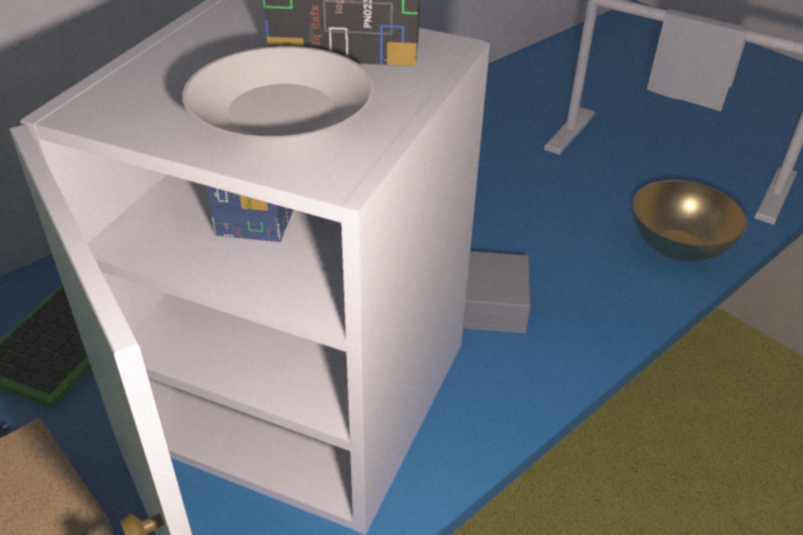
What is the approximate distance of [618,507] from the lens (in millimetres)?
1675

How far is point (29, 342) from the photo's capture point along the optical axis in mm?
1018

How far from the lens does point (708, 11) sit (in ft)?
5.927

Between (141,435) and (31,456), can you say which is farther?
(31,456)

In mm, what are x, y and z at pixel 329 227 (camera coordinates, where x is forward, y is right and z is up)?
(772, -69, 38)

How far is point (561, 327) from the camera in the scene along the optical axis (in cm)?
107.9

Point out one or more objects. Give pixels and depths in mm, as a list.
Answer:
- bowl (687, 220): 1244 mm
- box (497, 292): 1054 mm

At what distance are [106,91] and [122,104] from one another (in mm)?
29

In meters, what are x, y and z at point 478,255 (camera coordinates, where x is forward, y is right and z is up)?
(1.112, 0.106, 0.017)

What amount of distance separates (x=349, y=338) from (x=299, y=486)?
0.285 metres

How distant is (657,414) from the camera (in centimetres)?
186.6

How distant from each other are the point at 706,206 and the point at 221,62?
831 mm

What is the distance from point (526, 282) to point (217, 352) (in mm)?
435

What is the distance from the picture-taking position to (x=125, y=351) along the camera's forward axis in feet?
1.517

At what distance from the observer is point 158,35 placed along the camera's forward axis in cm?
77.5

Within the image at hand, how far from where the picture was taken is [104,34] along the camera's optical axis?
106.4cm

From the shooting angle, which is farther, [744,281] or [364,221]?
[744,281]

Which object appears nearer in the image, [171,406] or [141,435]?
[141,435]
